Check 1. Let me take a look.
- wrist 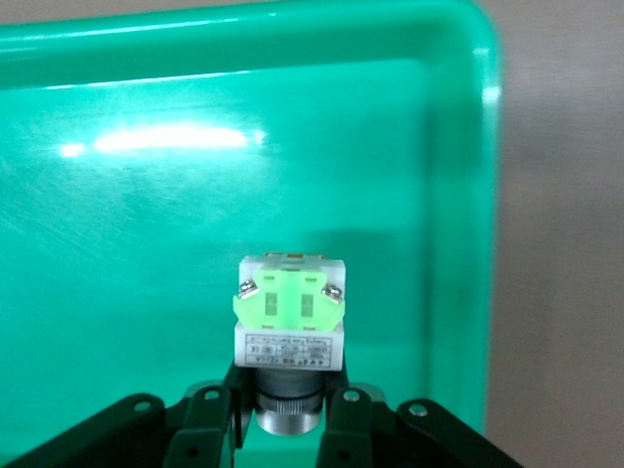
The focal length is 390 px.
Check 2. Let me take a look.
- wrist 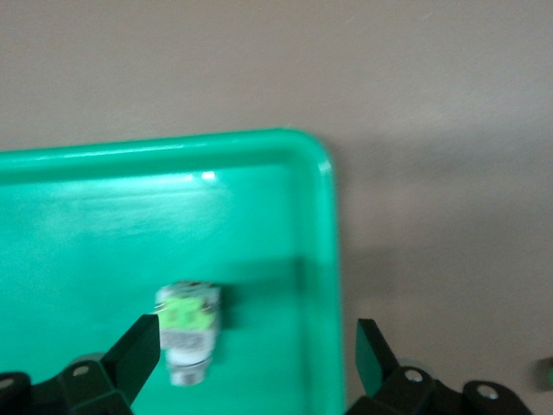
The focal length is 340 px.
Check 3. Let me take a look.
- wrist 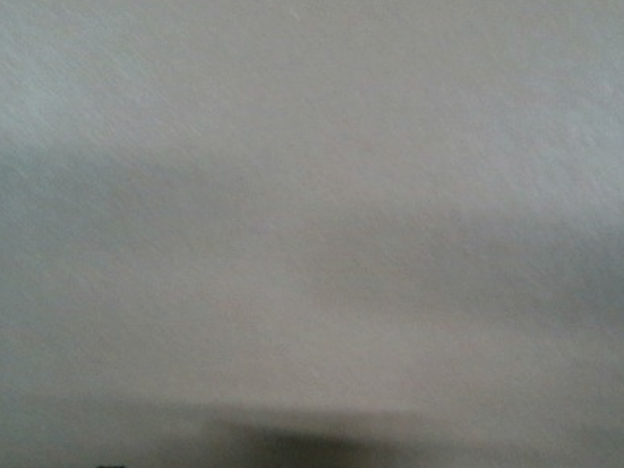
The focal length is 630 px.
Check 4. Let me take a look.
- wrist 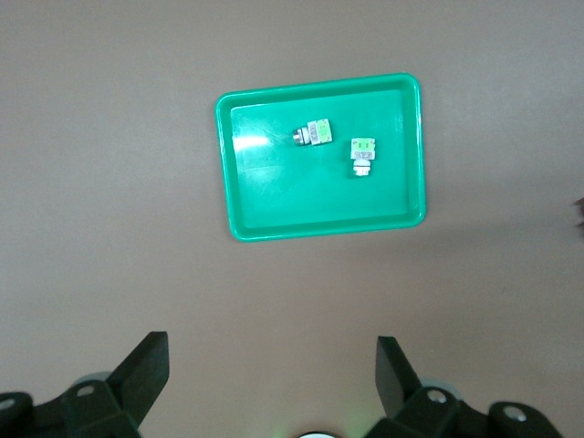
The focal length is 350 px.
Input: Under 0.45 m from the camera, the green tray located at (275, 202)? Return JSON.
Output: {"estimate": false}
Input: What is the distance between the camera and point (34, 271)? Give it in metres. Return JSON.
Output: {"estimate_m": 0.663}
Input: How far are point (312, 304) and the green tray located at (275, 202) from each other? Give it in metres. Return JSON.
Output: {"estimate_m": 0.202}
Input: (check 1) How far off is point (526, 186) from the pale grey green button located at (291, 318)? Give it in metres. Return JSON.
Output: {"estimate_m": 0.136}
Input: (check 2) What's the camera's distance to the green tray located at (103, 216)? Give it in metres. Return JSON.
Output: {"estimate_m": 0.226}
